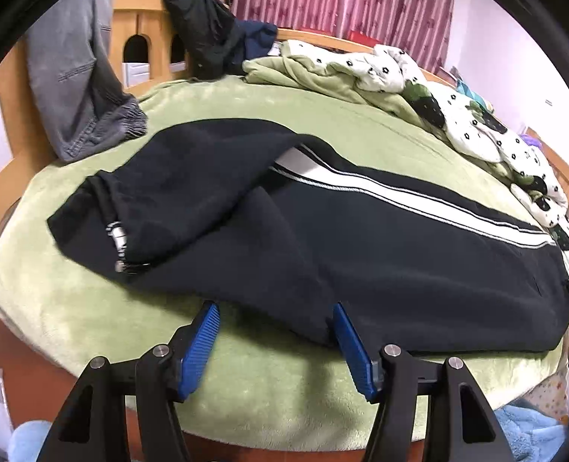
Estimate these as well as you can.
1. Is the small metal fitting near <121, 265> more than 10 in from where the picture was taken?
No.
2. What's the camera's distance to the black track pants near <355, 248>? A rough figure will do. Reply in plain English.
About 7 in.
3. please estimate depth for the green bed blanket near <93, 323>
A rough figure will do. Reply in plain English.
4 in.
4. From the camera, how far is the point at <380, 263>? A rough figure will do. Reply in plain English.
The camera is 7 in from the point at <380, 263>.
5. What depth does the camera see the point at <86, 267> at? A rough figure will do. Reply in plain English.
5 in or so.
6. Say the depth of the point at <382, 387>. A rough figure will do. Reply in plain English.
That's 2 in.
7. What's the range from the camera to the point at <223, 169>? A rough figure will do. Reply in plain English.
Depth: 7 in.
